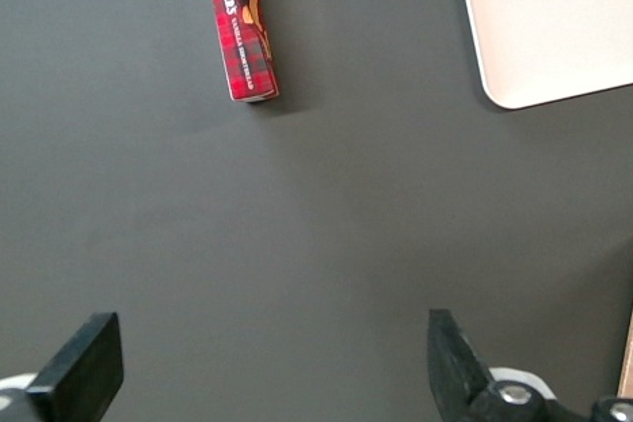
Do we move right or left to line up with the box @ (246, 50)?
Looks like left.
To have my jaws aim straight at the box @ (246, 50), which way in my camera view: up or down?
Nudge it up.
Distance from the jaw tips to the box @ (246, 50) along the approach axis (centimeters)?
Approx. 36.4 centimeters.
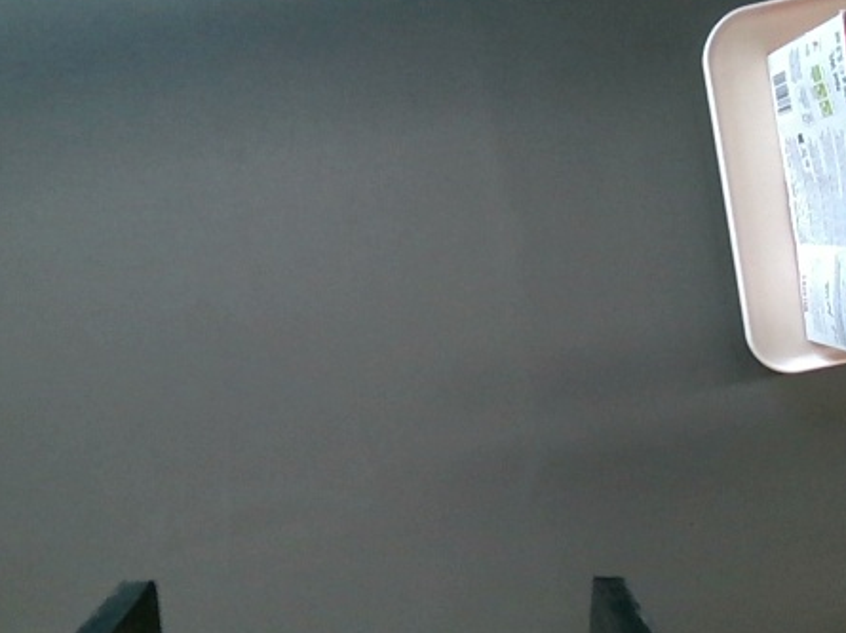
Do we move right or left to line up with the box @ (839, 80)?
Looks like right.
To have my jaws aim straight at the box @ (839, 80), which way in my camera view: up or down?
Nudge it up.
Distance from the jaw tips to the box @ (839, 80) along the approach axis (centimeters)?
Approx. 30.7 centimeters.
